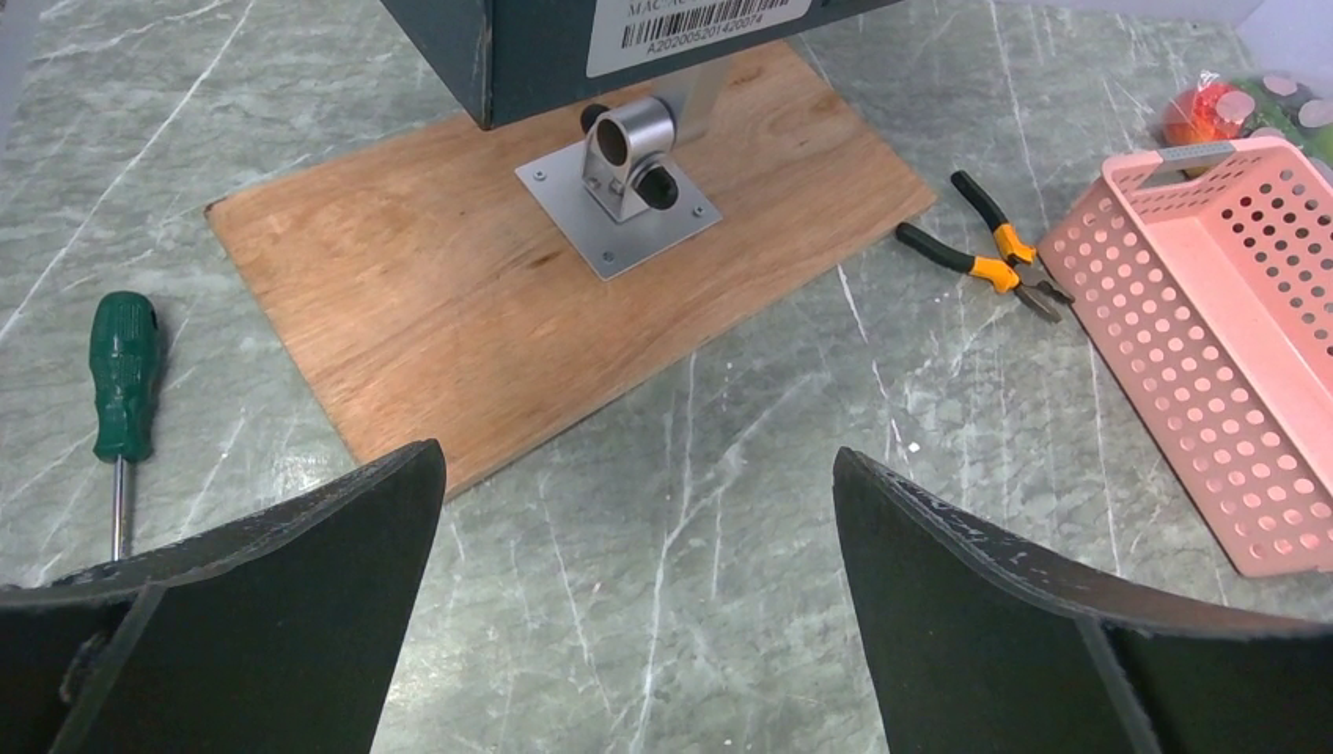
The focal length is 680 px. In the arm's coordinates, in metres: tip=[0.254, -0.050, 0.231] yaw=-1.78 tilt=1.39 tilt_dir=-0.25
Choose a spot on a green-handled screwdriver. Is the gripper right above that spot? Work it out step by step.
Green-handled screwdriver: pixel (126, 341)
Where the gripper would land: (557, 621)
Error right in the image ≈ -0.223 m
Error up in the image ≈ 0.118 m
Image right, in the arm's axes = (cos(yaw), sin(yaw)) = (cos(-1.78), sin(-1.78)) = (-0.208, -0.978)
Image up, in the arm's axes = (-sin(yaw), cos(yaw)) = (0.978, -0.208)
Move = error right · image right + error up · image up = -0.223 · (-0.208, -0.978) + 0.118 · (0.978, -0.208) = (0.162, 0.194) m
Target = tip + move = (0.254, -0.050) + (0.162, 0.194) = (0.416, 0.144) m
Length of the move = √(0.162² + 0.194²) = 0.253 m
Lined up (within 0.02 m)? 0.253 ≥ 0.02, so no
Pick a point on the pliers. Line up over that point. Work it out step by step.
Pliers: pixel (1016, 275)
Where the gripper would land: (557, 621)
Error right in the image ≈ 0.312 m
Error up in the image ≈ 0.250 m
Image right, in the arm's axes = (cos(yaw), sin(yaw)) = (cos(-1.78), sin(-1.78)) = (-0.208, -0.978)
Image up, in the arm's axes = (-sin(yaw), cos(yaw)) = (0.978, -0.208)
Move = error right · image right + error up · image up = 0.312 · (-0.208, -0.978) + 0.250 · (0.978, -0.208) = (0.180, -0.357) m
Target = tip + move = (0.254, -0.050) + (0.180, -0.357) = (0.434, -0.407) m
Length of the move = √(0.180² + (-0.357)²) = 0.400 m
Lined up before the move (within 0.02 m)? 0.400 ≥ 0.02, so no
